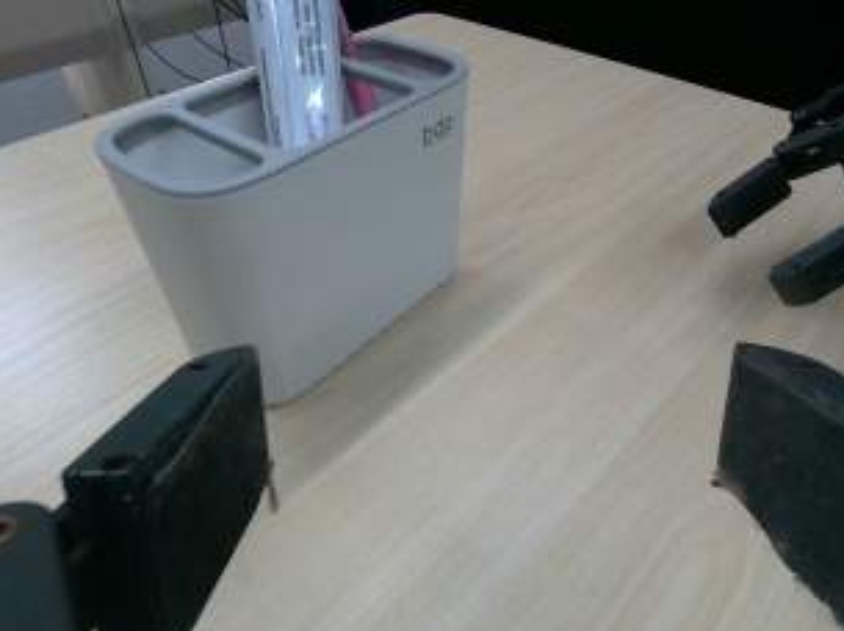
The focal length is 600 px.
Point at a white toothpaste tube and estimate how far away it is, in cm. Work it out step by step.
Position in the image: (291, 89)
Edge pixels: (257, 74), (337, 68)
Apparent span = √((337 - 257)² + (74 - 68)²) = 80 px
True span ≈ 3.3 cm
Depth = focal length · true span / apparent span = 600 · 3.3 / 80 = 24.8 cm
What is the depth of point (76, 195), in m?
0.400
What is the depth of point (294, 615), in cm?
20.2
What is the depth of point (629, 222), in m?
0.380
